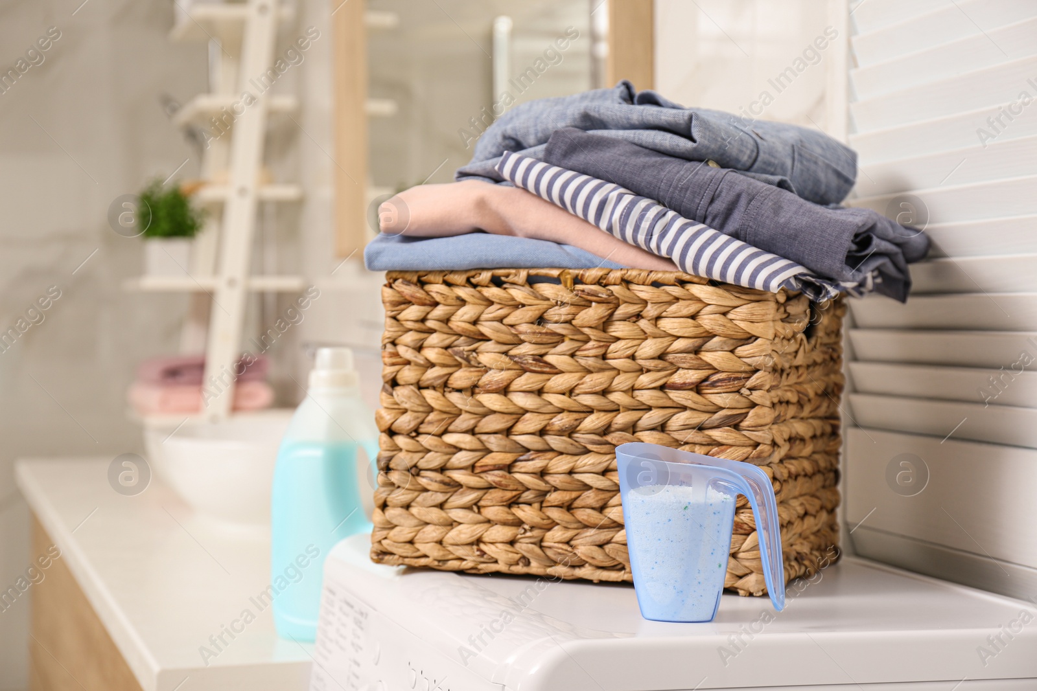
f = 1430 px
> Work out how far the blue folded towel at x=472, y=254 is from the camera's viewpoint.
A: 69 centimeters
B: 108 centimeters
B
> Could you tell me how long the detergent bottle at x=319, y=489 is in the real world?
A: 27 centimeters
B: 37 centimeters
A
> Identify the one closer to the camera: the folded laundry at x=676, y=140 or the detergent bottle at x=319, y=489.
A: the folded laundry
B: the detergent bottle
A
